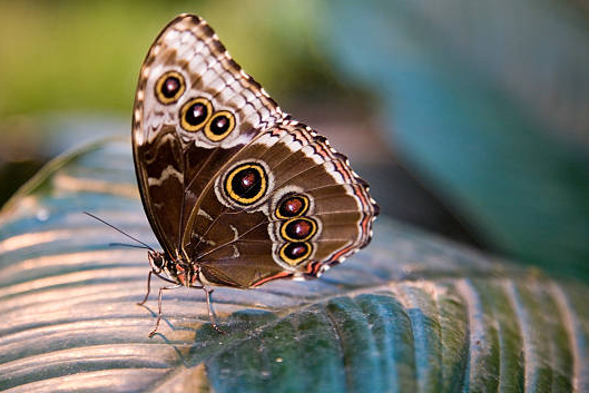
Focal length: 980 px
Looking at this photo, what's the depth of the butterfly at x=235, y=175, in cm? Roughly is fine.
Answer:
26
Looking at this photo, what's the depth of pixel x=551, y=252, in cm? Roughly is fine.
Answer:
35
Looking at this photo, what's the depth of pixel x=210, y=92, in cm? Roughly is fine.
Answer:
25
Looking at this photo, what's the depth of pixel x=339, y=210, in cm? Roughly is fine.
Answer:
26
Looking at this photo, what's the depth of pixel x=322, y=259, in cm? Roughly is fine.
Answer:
26
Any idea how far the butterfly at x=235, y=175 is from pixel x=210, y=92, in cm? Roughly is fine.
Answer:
2
